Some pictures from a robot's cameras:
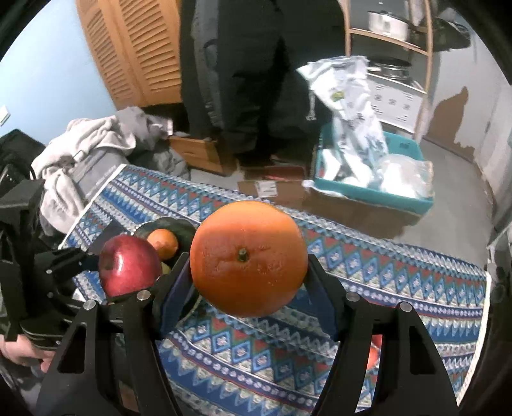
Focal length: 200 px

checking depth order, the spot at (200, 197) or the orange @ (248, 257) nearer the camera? orange @ (248, 257)
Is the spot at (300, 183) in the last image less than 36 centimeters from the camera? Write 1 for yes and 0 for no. 0
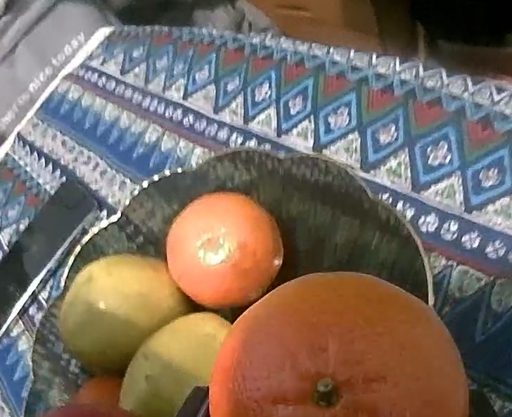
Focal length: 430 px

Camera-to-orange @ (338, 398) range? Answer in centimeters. 8.0
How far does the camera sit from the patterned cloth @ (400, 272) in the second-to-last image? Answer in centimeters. 25.9
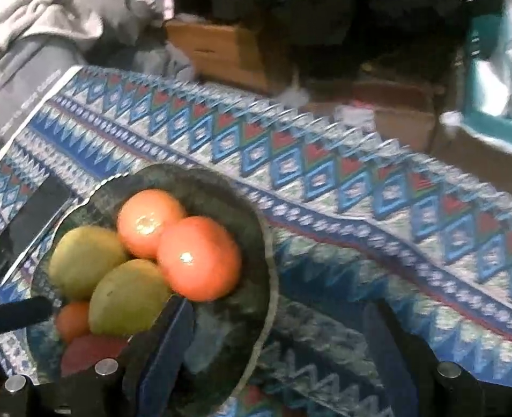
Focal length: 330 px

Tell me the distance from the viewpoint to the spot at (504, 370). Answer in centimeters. 18.3
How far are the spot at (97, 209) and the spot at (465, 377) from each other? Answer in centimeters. 32.3
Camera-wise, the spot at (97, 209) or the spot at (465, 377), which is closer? spot at (465, 377)
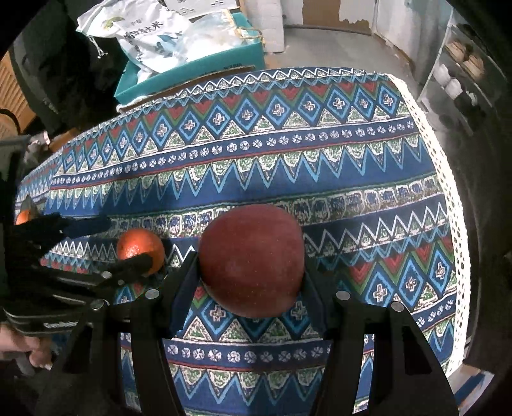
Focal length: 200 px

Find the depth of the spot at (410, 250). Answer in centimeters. 13.1
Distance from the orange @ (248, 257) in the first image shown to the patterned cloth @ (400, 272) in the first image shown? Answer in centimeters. 33.5
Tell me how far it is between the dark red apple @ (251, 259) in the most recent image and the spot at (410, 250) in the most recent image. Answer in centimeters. 15.4
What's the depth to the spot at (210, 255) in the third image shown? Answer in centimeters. 23.2
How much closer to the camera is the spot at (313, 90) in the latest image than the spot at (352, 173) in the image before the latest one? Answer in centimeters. 8.9
